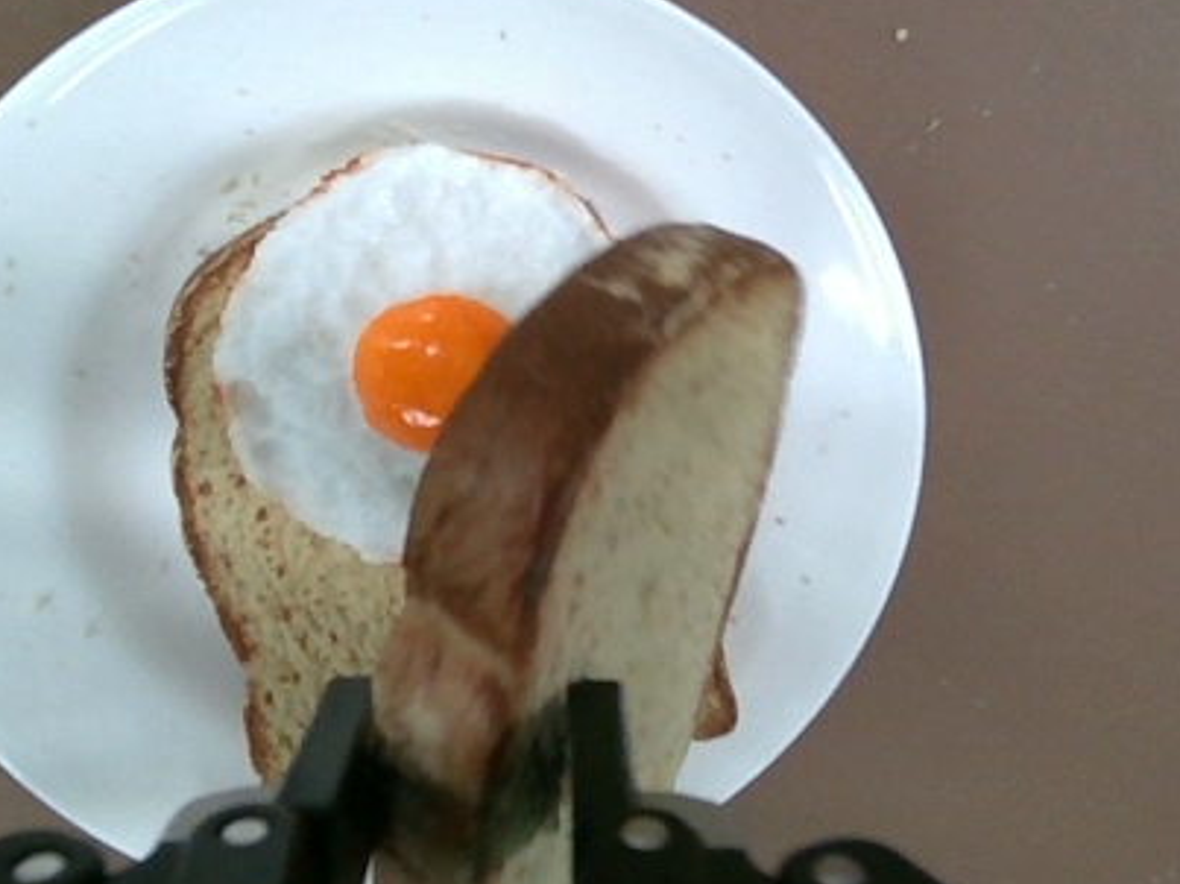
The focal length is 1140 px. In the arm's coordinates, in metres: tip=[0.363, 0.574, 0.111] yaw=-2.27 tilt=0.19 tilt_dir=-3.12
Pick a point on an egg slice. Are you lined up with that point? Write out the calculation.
Egg slice: at (376, 437)
Where the gripper would land: (480, 750)
Offset right in the image ≈ -0.014 m
Offset up in the image ≈ 0.018 m
Image right, in the arm's axes = (cos(yaw), sin(yaw)) = (cos(-2.27), sin(-2.27)) = (-0.644, -0.765)
Image up, in the arm's axes = (-sin(yaw), cos(yaw)) = (0.765, -0.644)
Move = offset right × image right + offset up × image up = -0.014 × (-0.644, -0.765) + 0.018 × (0.765, -0.644) = (0.023, -0.001) m
New position = tip + move = (0.363, 0.574) + (0.023, -0.001) = (0.386, 0.573) m
Distance to move = √(0.023² + (-0.001)²) = 0.023 m
Lined up (within 0.02 m)? 0.023 ≥ 0.02, so no
